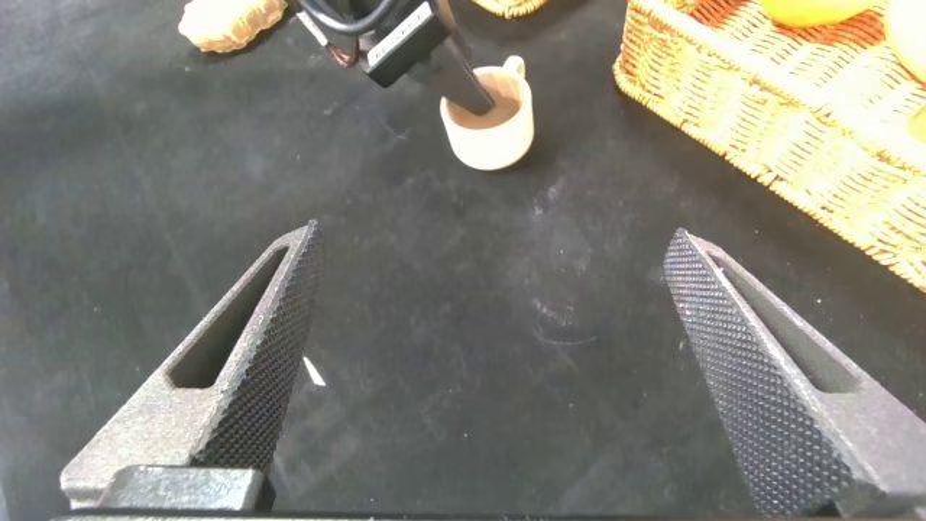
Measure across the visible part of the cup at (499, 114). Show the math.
True size ≈ 5.3 cm
Opposite edges: (447, 132), (531, 104)
Size in pixels = √((531 − 447)² + (132 − 104)²) = 89 px
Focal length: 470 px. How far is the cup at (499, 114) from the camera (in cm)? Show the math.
Distance from the camera = focal length × true size ÷ size in pixels = 470 × 5.3 ÷ 89 = 28.0 cm
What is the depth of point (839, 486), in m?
0.068
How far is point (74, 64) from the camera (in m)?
0.449
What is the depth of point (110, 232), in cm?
35.0
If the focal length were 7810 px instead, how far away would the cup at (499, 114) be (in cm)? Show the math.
Distance from the camera = focal length × true size ÷ size in pixels = 7810 × 5.3 ÷ 89 = 465.1 cm
